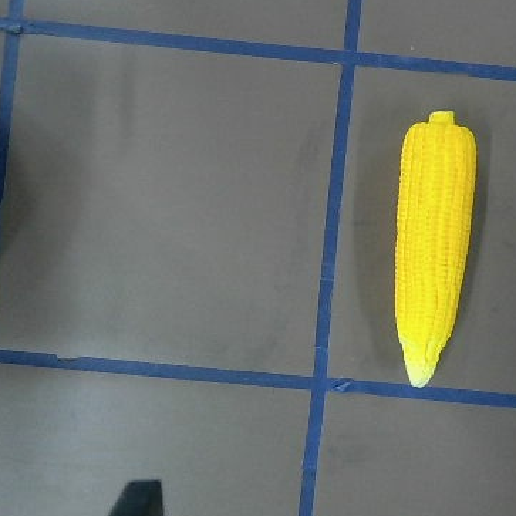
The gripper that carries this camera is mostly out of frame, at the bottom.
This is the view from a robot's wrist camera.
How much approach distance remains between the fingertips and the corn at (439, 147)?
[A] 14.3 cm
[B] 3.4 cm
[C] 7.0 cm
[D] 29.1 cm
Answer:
D
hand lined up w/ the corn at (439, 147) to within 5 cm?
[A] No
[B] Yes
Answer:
A
